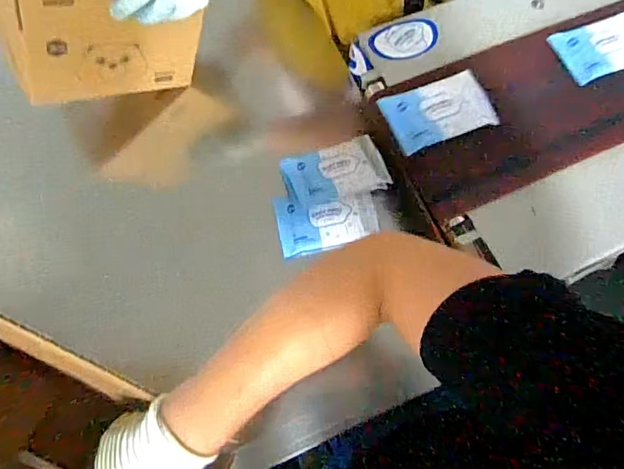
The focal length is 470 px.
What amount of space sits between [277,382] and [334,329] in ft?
0.191

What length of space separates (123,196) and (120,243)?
107 millimetres

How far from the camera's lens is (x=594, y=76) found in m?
0.662

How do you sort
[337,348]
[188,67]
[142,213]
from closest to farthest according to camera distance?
1. [337,348]
2. [188,67]
3. [142,213]

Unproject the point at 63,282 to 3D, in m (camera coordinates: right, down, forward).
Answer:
(-0.559, 0.108, 1.071)

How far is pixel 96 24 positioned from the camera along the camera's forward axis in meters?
0.575

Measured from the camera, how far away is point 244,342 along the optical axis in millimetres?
354

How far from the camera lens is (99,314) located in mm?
1044

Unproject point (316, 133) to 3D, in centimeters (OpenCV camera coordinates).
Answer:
(1.1, -22.4, 103.8)

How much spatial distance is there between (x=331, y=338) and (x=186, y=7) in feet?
1.460

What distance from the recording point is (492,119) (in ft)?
1.984

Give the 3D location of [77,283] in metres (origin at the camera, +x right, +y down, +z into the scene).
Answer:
(-0.517, 0.107, 1.051)

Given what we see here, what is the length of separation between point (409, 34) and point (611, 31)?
0.990ft

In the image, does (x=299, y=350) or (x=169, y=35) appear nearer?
(x=299, y=350)

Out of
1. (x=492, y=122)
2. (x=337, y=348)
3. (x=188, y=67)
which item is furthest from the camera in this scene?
(x=188, y=67)

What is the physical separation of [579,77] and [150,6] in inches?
23.24

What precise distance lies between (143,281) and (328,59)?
24.66 inches

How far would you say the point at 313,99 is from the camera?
101.2cm

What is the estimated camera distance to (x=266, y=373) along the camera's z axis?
1.151ft

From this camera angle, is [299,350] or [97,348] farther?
[97,348]

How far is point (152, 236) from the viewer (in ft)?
3.392

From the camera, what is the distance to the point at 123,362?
104.0cm
